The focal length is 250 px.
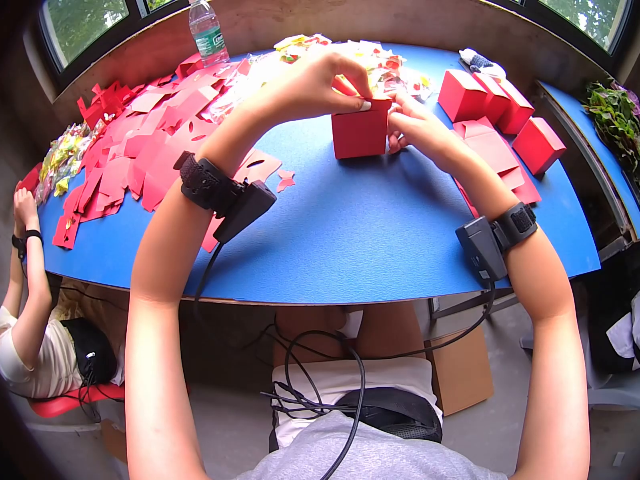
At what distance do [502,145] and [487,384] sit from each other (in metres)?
1.07

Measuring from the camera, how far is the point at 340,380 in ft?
1.47

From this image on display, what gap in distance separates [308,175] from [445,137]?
17.2 centimetres

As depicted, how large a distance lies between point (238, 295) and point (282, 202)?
4.74 inches

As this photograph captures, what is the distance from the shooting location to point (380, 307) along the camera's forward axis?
545 mm

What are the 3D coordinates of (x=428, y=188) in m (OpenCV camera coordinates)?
(0.135, -0.065, 0.286)

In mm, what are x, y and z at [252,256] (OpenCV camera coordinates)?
(-75, 18, 269)

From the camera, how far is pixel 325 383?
0.44m

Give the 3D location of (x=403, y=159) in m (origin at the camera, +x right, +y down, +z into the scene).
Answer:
(0.111, -0.109, 0.305)

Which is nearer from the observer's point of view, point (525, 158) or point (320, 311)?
point (525, 158)

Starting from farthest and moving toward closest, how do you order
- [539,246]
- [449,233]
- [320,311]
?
[320,311], [449,233], [539,246]

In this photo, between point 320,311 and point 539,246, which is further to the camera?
point 320,311

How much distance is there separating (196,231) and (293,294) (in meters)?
0.12

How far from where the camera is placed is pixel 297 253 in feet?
0.87

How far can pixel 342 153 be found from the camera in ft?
0.98

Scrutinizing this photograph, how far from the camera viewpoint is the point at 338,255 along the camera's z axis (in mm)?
262

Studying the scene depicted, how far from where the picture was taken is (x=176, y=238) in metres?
0.20

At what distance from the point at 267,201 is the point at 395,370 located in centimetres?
44.1

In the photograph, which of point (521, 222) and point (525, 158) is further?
point (525, 158)

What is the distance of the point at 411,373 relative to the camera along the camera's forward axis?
0.46 m

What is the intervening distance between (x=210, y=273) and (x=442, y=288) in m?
0.26

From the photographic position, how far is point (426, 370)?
48.7 cm

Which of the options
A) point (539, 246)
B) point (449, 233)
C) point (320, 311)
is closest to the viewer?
point (539, 246)
